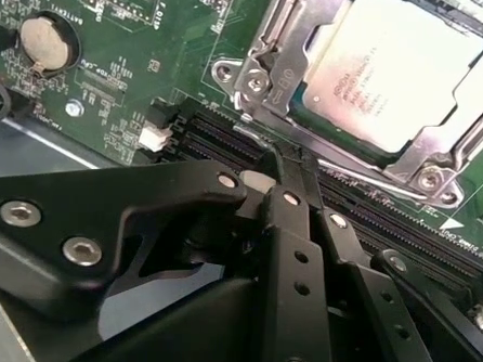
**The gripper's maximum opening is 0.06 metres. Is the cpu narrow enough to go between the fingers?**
yes

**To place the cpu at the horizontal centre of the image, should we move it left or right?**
left

